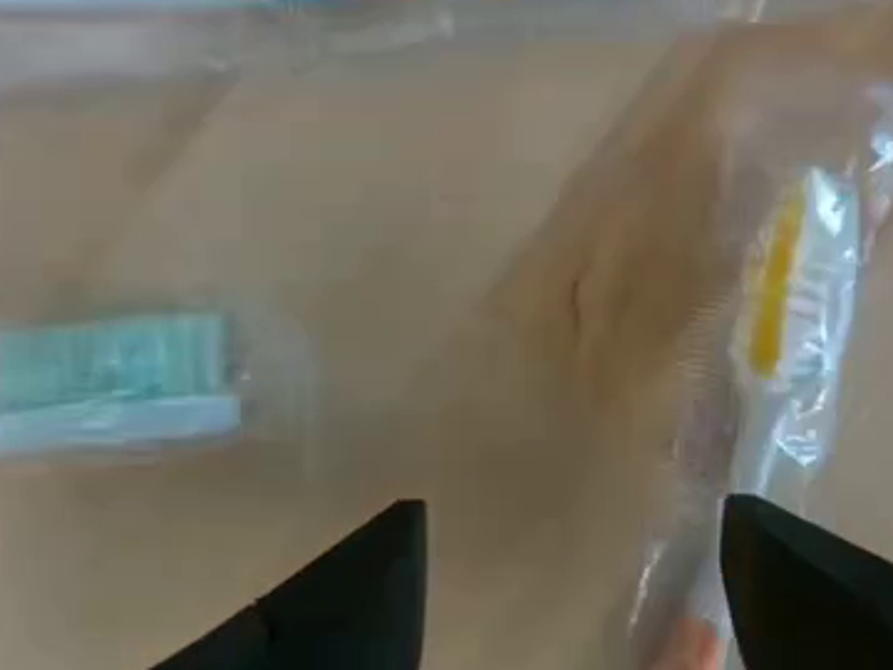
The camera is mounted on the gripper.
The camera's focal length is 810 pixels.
Does the end effector need a leftward or rightward shift to align with the green-bristled toothbrush seen at (21, 398)?
left
Sideways, where's the orange-handled wrapped toothbrush seen at (767, 388) compared to the fingertips?
right 2.6 centimetres
What's the vertical misalignment between the gripper heading and the green-bristled toothbrush seen at (21, 398), seen in the wrist cam?
up 2.0 centimetres
find the forward offset of the orange-handled wrapped toothbrush seen at (767, 388) from the fingertips along the tool axis
1.5 centimetres
image from the wrist: is it up or down to get on the orange-handled wrapped toothbrush seen at (767, 388)
up
